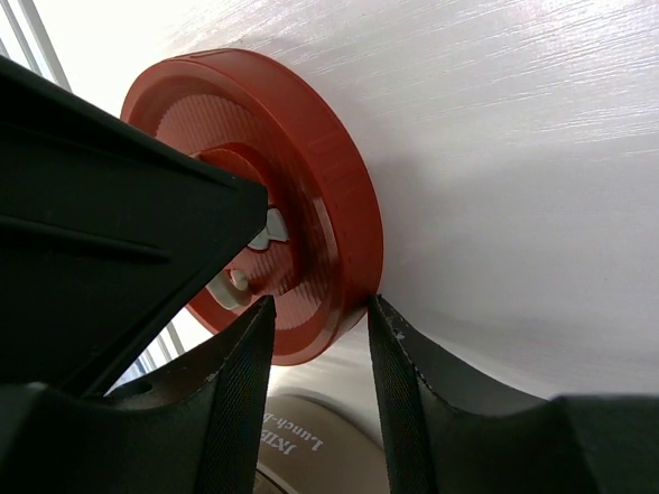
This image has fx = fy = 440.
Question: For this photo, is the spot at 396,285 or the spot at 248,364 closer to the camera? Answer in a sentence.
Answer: It's the spot at 248,364.

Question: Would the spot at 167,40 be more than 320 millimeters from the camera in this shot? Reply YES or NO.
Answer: NO

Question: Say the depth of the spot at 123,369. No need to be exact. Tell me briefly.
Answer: 85 millimeters.

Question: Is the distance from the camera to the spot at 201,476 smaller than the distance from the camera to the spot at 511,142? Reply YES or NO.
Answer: YES

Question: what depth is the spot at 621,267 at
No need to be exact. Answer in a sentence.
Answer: It's roughly 97 millimeters from the lens.

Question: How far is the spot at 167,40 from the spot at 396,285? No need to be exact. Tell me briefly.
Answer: About 119 millimeters apart.

